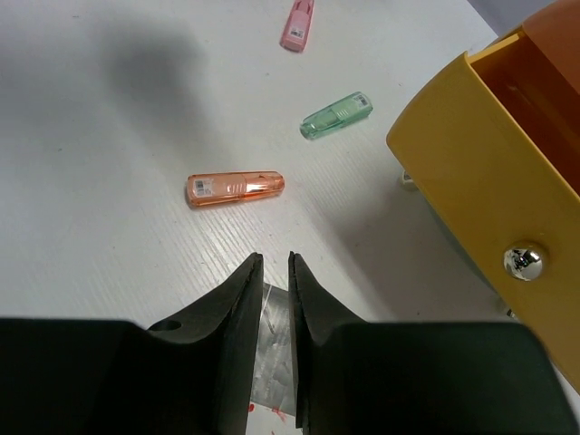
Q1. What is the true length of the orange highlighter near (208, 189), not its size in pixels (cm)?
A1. approx. 8.5 cm

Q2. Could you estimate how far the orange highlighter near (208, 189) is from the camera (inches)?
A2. approx. 11.6 in

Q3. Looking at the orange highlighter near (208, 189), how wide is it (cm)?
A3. approx. 2.5 cm

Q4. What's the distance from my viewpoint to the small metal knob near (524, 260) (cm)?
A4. approx. 19.2 cm

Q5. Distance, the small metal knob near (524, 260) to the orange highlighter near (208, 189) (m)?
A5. approx. 0.225 m

